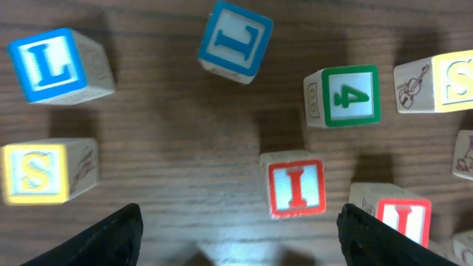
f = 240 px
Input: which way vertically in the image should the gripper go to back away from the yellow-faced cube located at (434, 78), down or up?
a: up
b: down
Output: b
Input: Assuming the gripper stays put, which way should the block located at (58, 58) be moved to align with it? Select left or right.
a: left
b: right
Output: b
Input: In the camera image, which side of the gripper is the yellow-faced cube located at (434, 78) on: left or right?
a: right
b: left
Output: a
